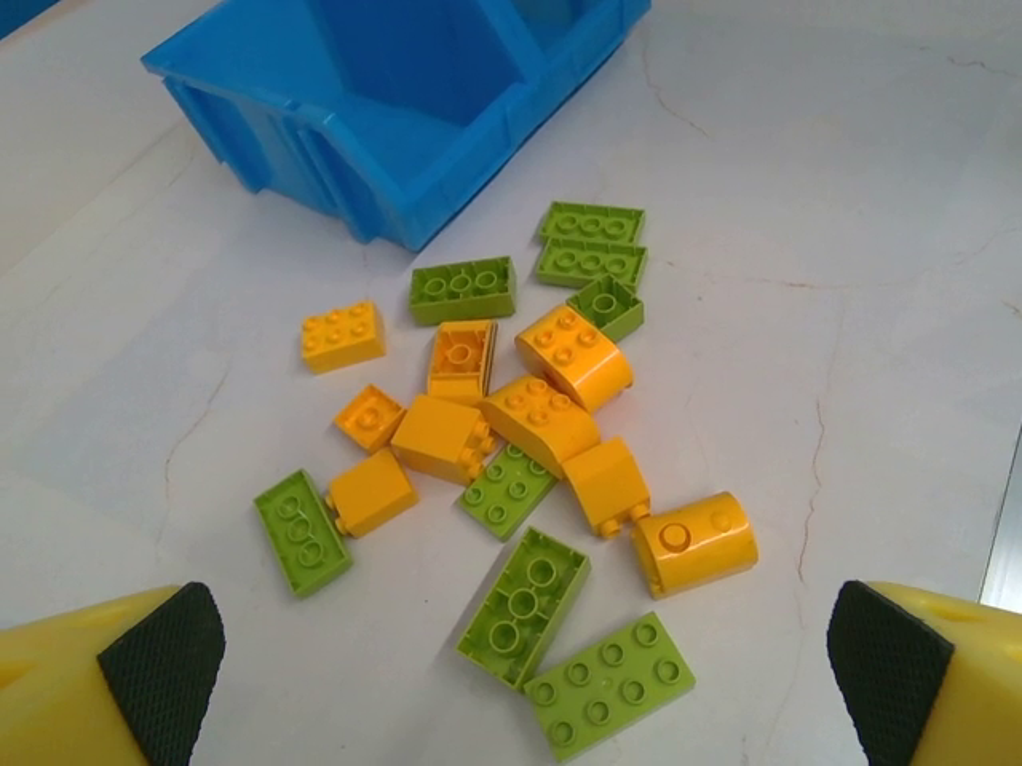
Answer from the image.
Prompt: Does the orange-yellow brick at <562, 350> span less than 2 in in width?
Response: Yes

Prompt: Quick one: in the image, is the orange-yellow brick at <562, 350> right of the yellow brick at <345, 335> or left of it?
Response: Right

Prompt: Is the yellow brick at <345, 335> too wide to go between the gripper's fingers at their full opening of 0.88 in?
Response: Yes

